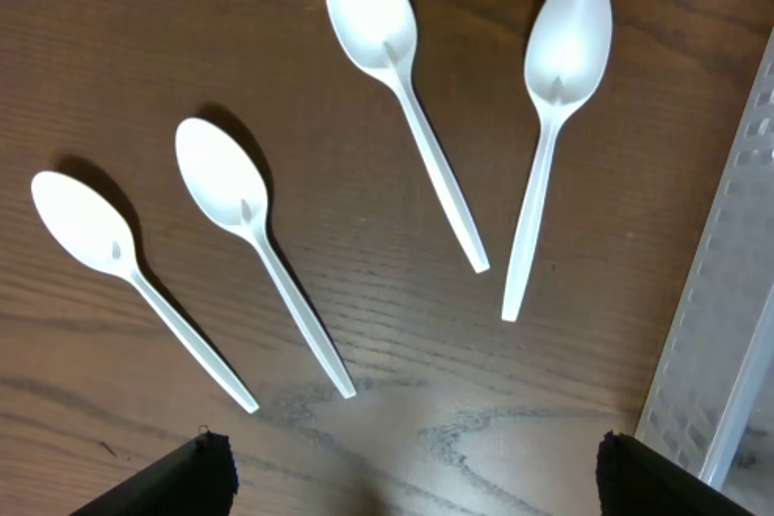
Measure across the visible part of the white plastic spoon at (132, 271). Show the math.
Actual size ≈ 14.6 cm
Edges: (36, 175), (235, 374)
Size in the image = sqrt((235 - 36)^2 + (374 - 175)^2) = 281 px
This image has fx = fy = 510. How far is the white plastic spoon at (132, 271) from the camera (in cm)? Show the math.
Depth = focal length * actual size / size in the image = 510 * 14.6 / 281 = 26.5 cm
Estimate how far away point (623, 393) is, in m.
0.278
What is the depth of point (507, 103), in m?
0.251
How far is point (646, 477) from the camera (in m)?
0.077
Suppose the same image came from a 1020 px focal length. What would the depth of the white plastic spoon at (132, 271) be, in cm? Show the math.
Depth = focal length * actual size / size in the image = 1020 * 14.6 / 281 = 53.0 cm
